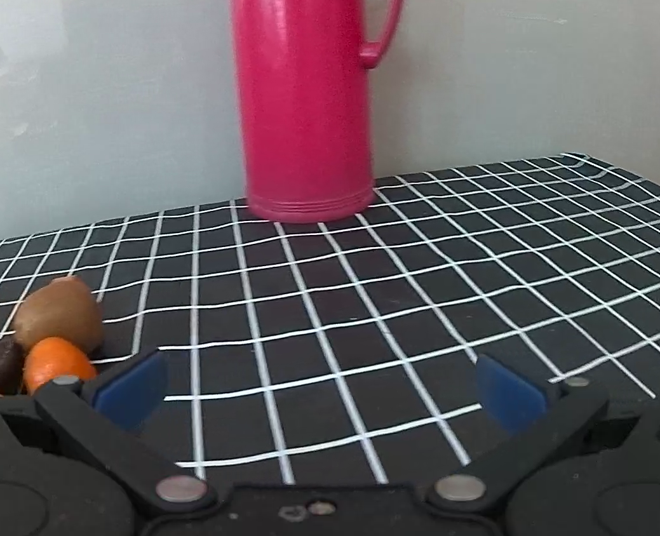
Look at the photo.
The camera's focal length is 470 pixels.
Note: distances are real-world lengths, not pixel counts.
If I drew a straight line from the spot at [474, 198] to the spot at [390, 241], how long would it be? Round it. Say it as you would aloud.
fourteen centimetres
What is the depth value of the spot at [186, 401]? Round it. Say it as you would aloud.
twenty-four centimetres
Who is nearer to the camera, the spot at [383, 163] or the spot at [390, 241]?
the spot at [390, 241]
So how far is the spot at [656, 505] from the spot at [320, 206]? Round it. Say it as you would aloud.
forty-one centimetres
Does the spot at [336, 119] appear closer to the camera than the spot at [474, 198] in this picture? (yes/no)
yes
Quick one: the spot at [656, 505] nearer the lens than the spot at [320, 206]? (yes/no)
yes
